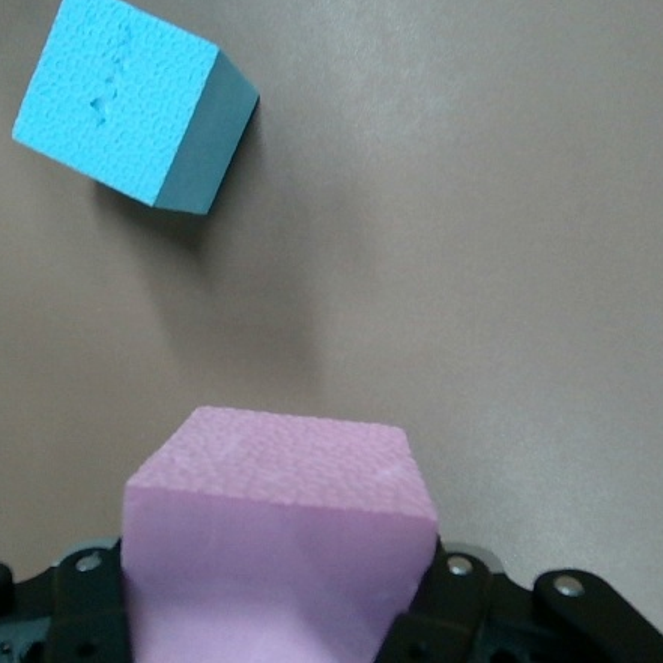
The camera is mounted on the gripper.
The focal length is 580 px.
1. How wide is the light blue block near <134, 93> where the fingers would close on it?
80 mm
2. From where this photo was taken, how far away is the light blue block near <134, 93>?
201 mm
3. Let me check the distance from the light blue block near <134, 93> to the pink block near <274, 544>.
161 mm
